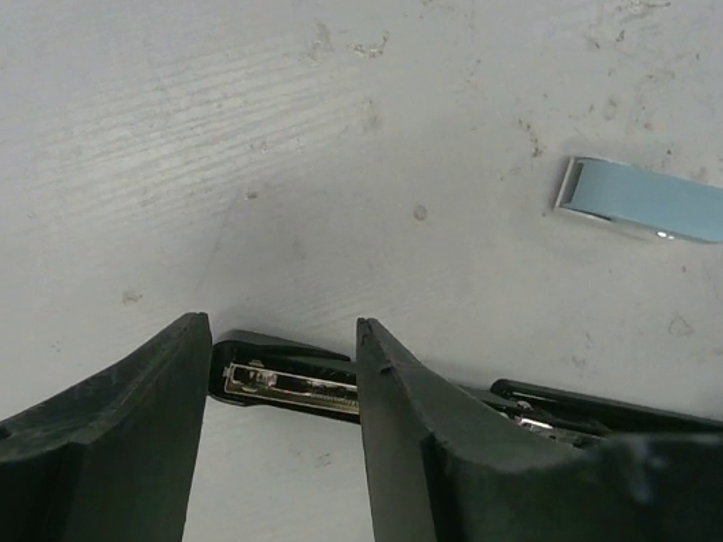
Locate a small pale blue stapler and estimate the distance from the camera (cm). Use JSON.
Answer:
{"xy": [653, 203], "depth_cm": 25.1}

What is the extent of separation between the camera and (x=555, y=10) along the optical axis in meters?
0.272

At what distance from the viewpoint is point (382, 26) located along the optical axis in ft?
0.853

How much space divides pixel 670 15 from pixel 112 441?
0.302 m

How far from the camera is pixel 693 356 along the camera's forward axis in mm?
311

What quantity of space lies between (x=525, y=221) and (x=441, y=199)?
42mm

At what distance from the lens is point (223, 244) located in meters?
0.263

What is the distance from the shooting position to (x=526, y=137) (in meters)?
0.279

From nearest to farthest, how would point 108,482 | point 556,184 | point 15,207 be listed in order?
point 108,482 → point 15,207 → point 556,184

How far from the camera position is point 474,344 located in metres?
0.291

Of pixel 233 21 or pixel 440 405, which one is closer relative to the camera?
pixel 440 405

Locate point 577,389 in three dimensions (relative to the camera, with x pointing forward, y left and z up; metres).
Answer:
(0.303, -0.105, -0.058)

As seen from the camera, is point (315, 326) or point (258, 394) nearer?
point (258, 394)

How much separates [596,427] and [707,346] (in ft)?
0.238

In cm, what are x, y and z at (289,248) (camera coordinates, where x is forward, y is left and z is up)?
(26.9, 3.3, 1.0)

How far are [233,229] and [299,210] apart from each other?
31 millimetres

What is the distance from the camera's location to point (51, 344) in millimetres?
257

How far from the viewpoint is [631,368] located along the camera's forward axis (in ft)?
1.005
